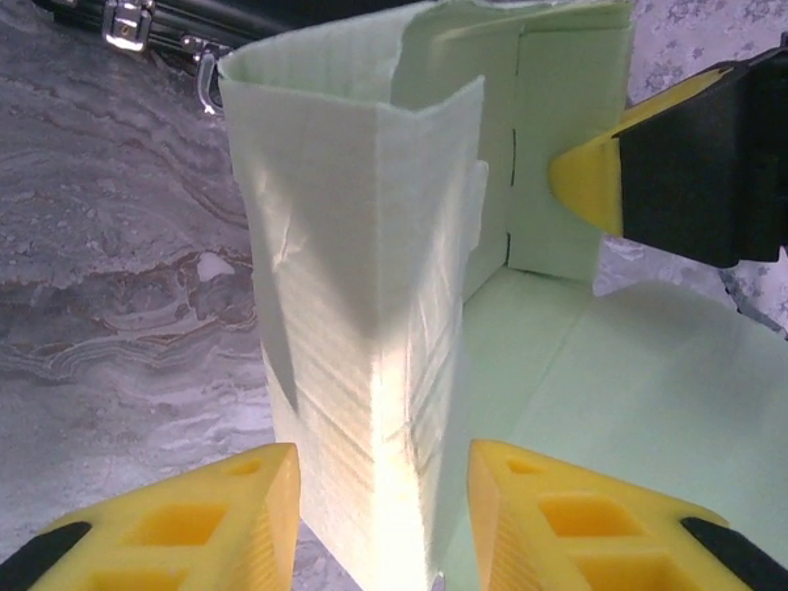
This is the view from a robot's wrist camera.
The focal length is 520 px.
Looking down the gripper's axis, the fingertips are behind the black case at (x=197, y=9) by twenty-eight centimetres.
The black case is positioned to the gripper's left.
